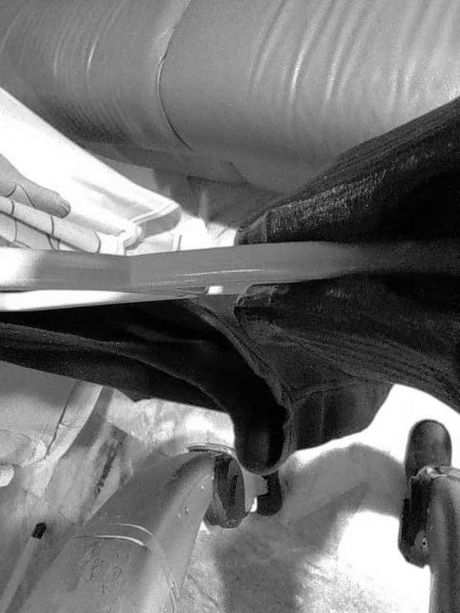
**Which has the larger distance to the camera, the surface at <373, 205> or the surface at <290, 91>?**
surface at <290, 91>

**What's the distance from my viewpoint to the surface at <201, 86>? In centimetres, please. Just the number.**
52.2

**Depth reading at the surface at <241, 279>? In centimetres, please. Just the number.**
6.9

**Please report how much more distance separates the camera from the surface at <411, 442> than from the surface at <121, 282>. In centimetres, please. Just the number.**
56.5

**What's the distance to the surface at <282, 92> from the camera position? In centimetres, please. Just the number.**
46.4

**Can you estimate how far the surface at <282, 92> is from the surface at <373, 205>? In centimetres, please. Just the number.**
47.7

